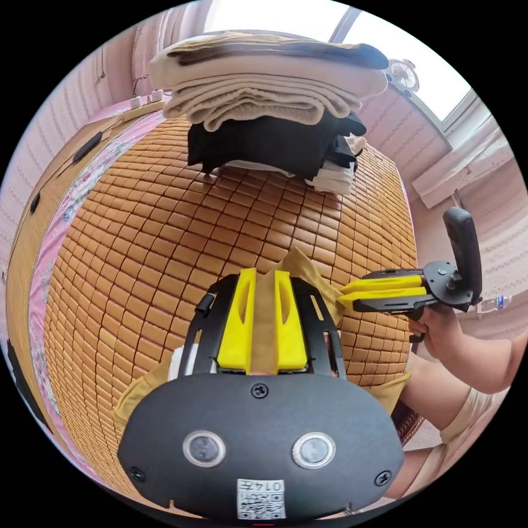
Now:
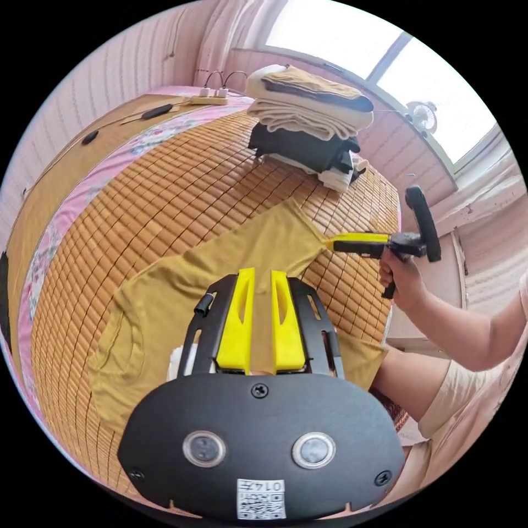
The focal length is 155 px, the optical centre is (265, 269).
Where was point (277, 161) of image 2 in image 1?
[239, 171]
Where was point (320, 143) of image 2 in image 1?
[303, 131]
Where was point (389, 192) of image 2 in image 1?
[388, 169]
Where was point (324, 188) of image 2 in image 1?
[316, 193]
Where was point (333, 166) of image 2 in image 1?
[326, 161]
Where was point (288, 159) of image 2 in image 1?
[256, 162]
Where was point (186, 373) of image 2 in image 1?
on the gripper
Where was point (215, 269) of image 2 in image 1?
hidden
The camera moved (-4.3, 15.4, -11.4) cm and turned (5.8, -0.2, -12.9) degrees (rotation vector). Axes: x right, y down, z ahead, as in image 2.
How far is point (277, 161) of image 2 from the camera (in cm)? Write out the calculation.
Same point in image 1: (239, 171)
Lens distortion: too large to triangulate
Depth ~ 42.9 cm
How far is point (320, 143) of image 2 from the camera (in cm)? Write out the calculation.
Same point in image 1: (303, 131)
Lens distortion: too large to triangulate
Depth ~ 30.6 cm
